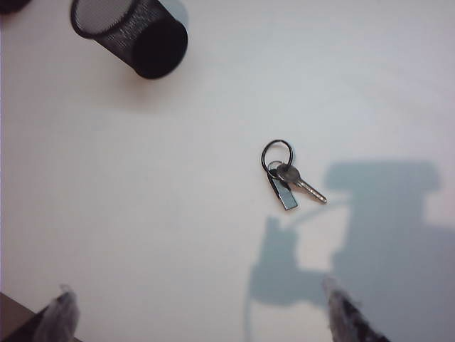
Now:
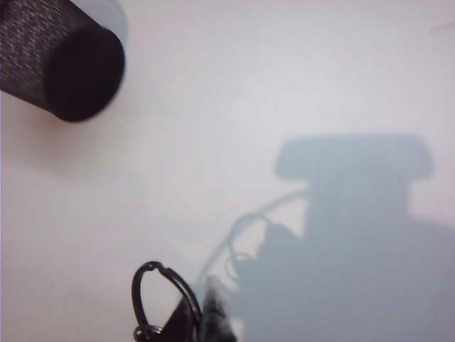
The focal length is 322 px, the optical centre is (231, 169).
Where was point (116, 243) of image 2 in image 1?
[192, 147]
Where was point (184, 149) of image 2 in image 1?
[232, 84]
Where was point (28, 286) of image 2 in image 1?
[133, 184]
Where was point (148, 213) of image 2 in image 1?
[211, 126]
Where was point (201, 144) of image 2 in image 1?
[243, 80]
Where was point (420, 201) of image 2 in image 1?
[377, 91]
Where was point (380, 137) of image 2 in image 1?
[353, 59]
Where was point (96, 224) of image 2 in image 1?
[177, 138]
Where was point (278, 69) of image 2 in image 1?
[289, 28]
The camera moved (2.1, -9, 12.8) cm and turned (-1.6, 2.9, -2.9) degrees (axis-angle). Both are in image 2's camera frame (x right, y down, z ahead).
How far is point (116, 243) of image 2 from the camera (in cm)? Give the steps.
Match in image 1: (192, 147)
Lens distortion: small
Corrected for the turn = (192, 147) rotated by (1.6, -2.9, 2.9) degrees = (177, 135)
Shift in y = 135 - 243 = -108 px
Pixels from centre = 135 - 169 = -34 px
Depth = (focal length * move down - pixels from centre * move ahead) / shift = (322 * (-9) - (-34) * 12.8) / (-108) = (-2898 - (-435.2)) / (-108) = -2462.8 / (-108) = 22.8 cm
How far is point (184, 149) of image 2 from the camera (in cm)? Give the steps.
Match in image 1: (232, 84)
Lens distortion: small
Corrected for the turn = (232, 84) rotated by (1.6, -2.9, 2.9) degrees = (220, 74)
Shift in y = 74 - 149 = -75 px
Pixels from centre = 74 - 169 = -95 px
Depth = (focal length * move down - pixels from centre * move ahead) / shift = (322 * (-9) - (-95) * 12.8) / (-75) = (-2898 - (-1216)) / (-75) = -1682 / (-75) = 22.4 cm
